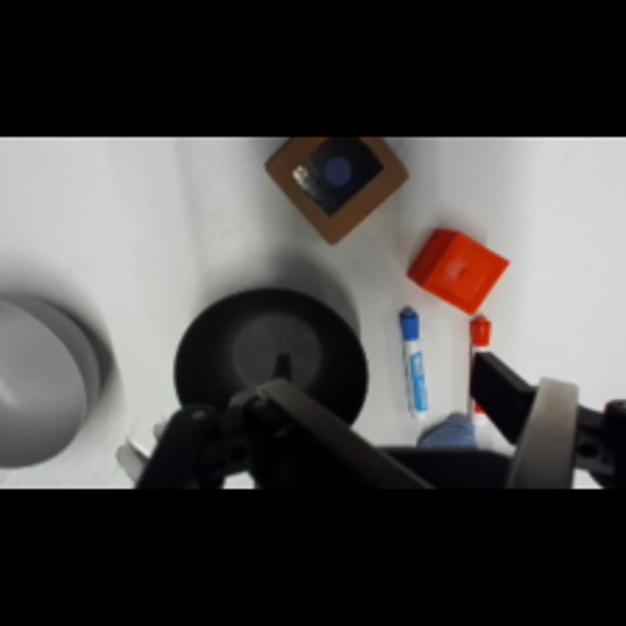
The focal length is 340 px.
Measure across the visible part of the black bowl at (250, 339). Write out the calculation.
Real span ≈ 16.4 cm
Edge pixels: (181, 342), (365, 362)
Span in pixels = sqrt((365 - 181)^2 + (362 - 342)^2) = 185 px
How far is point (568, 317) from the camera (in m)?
0.35
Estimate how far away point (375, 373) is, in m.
0.37
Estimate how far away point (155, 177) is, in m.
0.31
